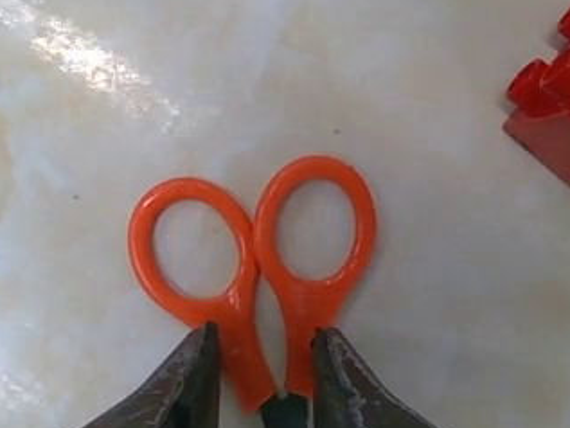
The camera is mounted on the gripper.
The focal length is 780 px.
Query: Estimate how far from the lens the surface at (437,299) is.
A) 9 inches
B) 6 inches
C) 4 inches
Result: B)
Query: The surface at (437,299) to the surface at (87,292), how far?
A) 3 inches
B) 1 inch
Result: A)
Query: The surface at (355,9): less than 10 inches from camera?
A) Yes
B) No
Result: A)
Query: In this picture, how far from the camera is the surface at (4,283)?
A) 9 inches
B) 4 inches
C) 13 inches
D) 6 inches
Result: D)
